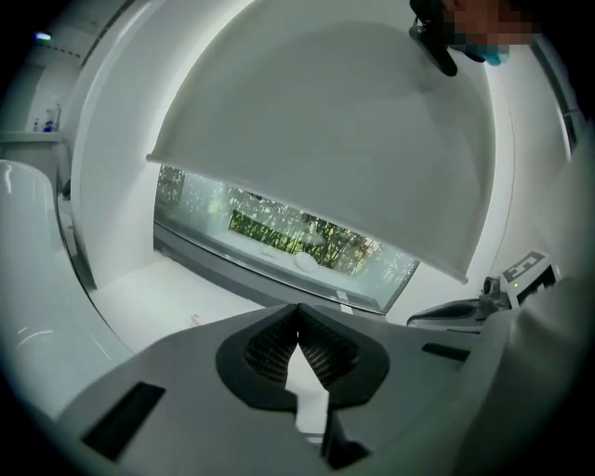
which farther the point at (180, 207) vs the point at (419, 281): The point at (180, 207)
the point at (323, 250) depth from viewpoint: 55.6 cm
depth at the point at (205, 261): 38.2 cm
